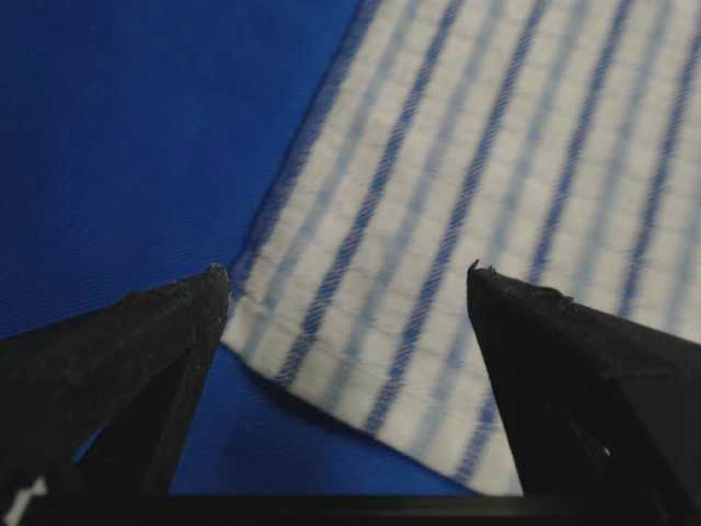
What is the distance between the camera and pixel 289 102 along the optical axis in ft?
0.758

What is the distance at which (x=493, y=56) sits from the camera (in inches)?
9.09

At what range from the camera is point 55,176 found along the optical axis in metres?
0.223

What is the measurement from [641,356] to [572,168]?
12.5cm

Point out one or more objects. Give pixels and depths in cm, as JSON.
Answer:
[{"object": "towel", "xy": [493, 130], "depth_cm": 22.2}]

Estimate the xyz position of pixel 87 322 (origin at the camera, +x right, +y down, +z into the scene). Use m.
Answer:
(-0.043, 0.011, 0.119)

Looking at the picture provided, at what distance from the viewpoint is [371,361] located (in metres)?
0.195

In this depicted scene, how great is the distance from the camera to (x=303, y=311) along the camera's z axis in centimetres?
20.1

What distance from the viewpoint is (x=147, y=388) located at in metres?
0.138

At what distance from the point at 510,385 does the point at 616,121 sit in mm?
120

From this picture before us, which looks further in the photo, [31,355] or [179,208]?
[179,208]

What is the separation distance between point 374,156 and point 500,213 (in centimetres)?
4.3

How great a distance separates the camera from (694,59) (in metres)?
0.221

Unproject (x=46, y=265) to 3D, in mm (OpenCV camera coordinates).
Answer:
(-88, 2, 210)

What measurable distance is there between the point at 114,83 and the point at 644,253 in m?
0.179

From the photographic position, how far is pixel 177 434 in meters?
0.136

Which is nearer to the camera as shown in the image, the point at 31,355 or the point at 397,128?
the point at 31,355
